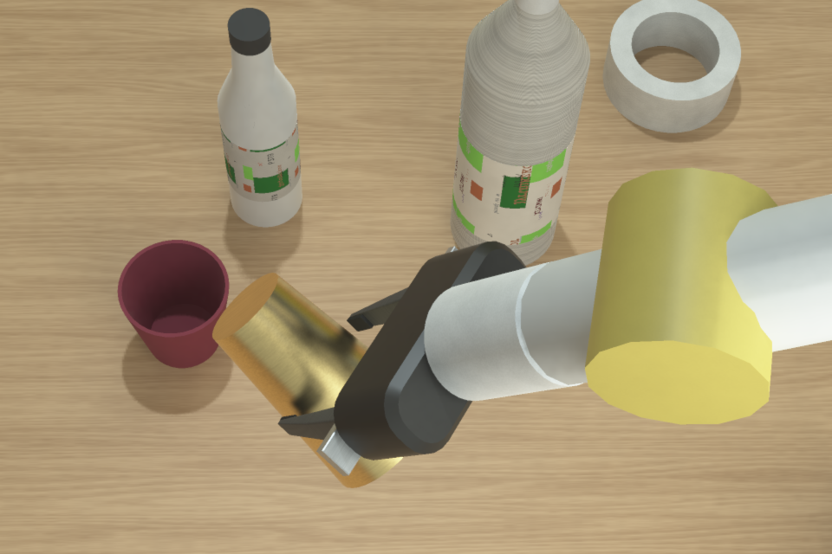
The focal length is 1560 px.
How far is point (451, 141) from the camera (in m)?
1.34
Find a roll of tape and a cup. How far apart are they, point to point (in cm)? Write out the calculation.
Roll of tape: at (658, 94), depth ≈ 131.4 cm
Cup: at (175, 299), depth ≈ 124.9 cm
Difference across the image ≈ 43.2 cm
Depth difference = 131.4 − 124.9 = 6.5 cm
Distance = √(difference across the image² + depth difference²) = √(43.2² + 6.5²) = 43.7 cm
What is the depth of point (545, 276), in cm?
65.6
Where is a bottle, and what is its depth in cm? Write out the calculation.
Pixel: (259, 126)
Edges: (219, 120), (296, 114)
Size in the image = √((296 − 219)² + (120 − 114)²) = 77 px
Physical size ≈ 5.8 cm
Distance = focal length × physical size / size in the image = 1560 × 5.8 / 77 = 117.5 cm
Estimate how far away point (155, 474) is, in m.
1.19
